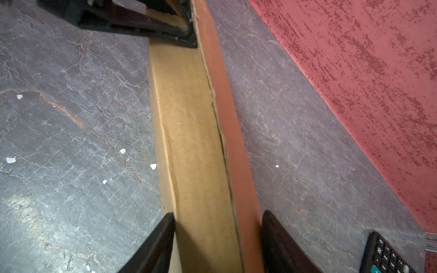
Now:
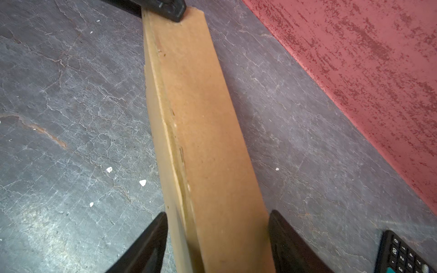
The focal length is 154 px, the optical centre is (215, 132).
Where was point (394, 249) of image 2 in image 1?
[379, 249]
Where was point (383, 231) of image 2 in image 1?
[370, 232]
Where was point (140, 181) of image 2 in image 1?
[151, 165]
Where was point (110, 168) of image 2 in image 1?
[124, 150]
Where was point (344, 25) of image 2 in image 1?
[345, 38]
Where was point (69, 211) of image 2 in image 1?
[83, 186]
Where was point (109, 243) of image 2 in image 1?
[120, 220]
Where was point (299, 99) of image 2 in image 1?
[300, 103]
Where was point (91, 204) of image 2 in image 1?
[105, 181]
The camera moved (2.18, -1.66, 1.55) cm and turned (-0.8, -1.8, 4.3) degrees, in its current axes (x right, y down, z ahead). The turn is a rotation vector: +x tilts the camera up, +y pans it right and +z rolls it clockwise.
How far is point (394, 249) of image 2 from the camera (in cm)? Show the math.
In image 1: (379, 249)
Lens distortion: small, but non-square pixels can throw off triangulation
Depth ≈ 30.9 cm
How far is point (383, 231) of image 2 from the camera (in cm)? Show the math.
In image 1: (370, 232)
Lens distortion: small, but non-square pixels can throw off triangulation
Depth ≈ 33.6 cm
